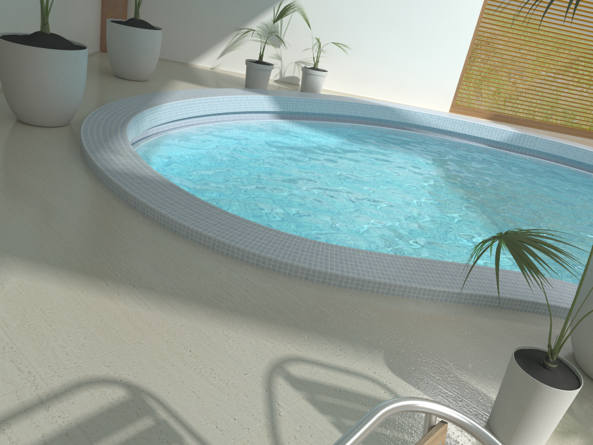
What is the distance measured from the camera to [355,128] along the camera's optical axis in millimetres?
7563

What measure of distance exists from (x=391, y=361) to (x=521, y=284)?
48.3 inches

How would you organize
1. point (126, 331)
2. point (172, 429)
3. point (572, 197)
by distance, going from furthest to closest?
point (572, 197), point (126, 331), point (172, 429)

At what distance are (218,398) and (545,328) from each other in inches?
73.7

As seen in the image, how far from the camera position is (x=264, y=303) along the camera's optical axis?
2.48 m

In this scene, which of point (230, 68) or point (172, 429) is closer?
point (172, 429)

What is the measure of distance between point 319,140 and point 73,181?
3.70 metres

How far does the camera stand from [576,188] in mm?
6817

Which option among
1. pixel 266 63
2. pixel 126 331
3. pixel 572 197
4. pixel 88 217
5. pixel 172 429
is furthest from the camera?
pixel 266 63

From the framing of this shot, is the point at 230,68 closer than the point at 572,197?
No

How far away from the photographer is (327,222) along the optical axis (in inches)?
165

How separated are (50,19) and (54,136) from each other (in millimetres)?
2550

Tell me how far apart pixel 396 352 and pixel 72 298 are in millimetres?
1453

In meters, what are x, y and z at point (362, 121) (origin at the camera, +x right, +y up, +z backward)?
(1.01, 1.56, -7.91)

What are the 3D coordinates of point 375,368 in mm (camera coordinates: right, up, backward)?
(338, -624, -2193)

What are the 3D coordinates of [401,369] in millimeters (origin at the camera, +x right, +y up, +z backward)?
(455, -636, -2224)

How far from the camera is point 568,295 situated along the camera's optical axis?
3.02 meters

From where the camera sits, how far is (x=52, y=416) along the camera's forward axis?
1.66m

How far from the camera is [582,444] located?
2.01 m

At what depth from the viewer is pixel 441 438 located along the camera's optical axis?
1.00 m

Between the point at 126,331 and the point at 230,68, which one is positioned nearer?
the point at 126,331

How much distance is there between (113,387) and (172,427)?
28 centimetres

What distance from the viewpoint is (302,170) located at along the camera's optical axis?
209 inches
